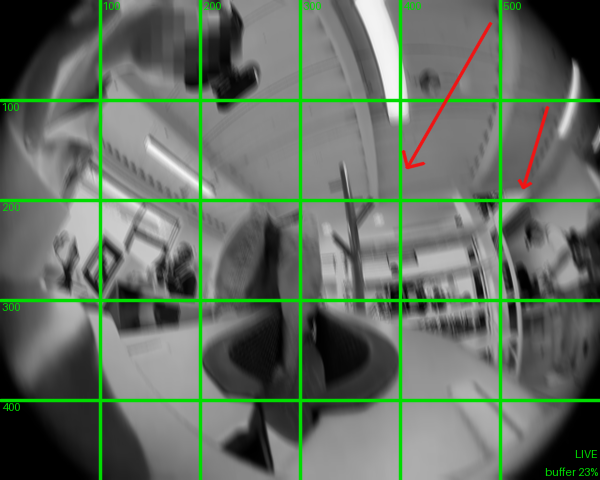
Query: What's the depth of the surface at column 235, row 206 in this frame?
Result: around 2.86 m
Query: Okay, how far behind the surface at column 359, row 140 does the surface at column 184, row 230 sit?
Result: around 1.51 m
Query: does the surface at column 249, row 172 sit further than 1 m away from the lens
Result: yes
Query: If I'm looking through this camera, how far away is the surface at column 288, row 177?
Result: around 2.09 m
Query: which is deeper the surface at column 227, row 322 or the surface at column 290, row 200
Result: the surface at column 290, row 200
